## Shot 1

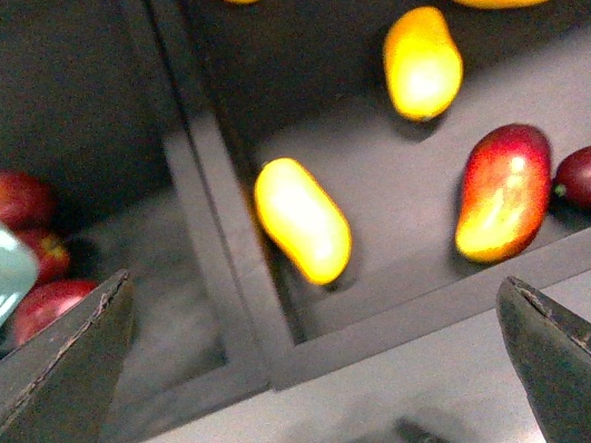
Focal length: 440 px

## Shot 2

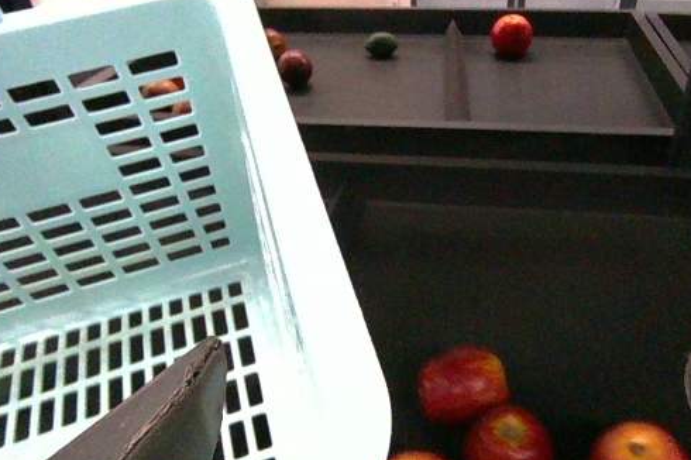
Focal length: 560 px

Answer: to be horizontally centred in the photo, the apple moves left.
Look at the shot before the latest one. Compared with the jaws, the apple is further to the left in the image.
